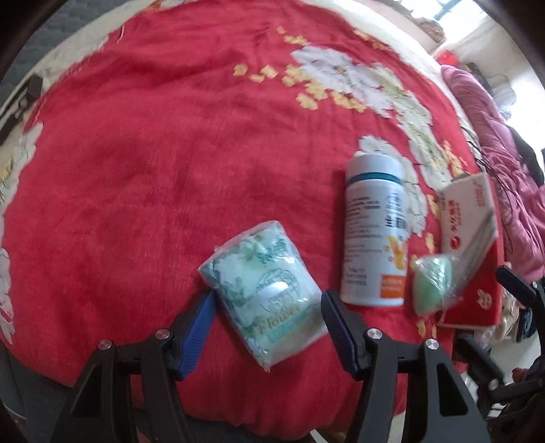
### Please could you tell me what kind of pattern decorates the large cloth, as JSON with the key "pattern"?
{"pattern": "floral"}

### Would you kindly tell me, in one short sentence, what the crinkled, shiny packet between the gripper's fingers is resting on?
The crinkled packet is resting on the red cloth.

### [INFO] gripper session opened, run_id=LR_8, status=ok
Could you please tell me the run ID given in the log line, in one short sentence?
The run ID is LR_8.

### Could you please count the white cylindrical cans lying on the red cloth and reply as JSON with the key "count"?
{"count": 1}

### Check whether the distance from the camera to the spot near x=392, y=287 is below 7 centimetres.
No

